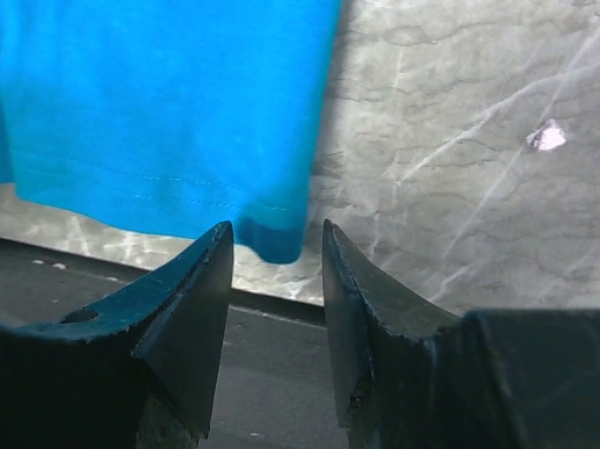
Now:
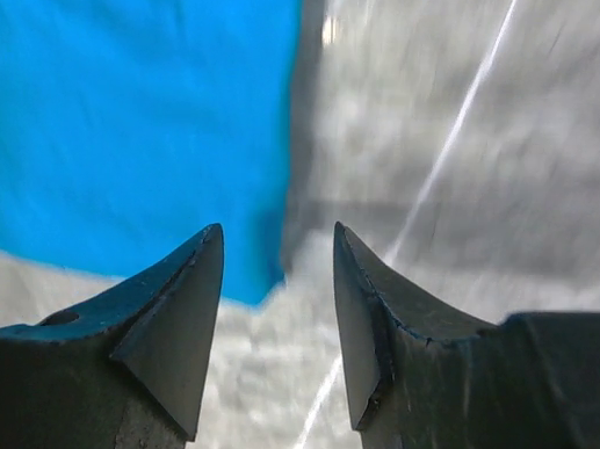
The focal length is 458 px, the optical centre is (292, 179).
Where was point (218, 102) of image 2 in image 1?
out of view
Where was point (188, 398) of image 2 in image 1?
on the gripper
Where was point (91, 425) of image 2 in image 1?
on the gripper
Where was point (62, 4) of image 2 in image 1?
out of view
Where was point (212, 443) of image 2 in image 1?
out of view
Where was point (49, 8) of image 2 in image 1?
out of view
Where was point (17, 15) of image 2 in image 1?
out of view
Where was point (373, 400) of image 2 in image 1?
on the gripper
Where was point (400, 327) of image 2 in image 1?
on the gripper
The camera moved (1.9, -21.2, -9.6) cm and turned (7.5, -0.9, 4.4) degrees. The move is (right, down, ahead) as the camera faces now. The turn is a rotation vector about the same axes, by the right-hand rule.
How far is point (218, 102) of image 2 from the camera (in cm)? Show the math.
In image 1: out of view, so can't triangulate
Depth by eye ≈ 17.1 cm
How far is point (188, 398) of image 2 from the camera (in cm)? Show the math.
In image 1: it moves with the camera, so can't triangulate
Depth by eye ≈ 10.3 cm
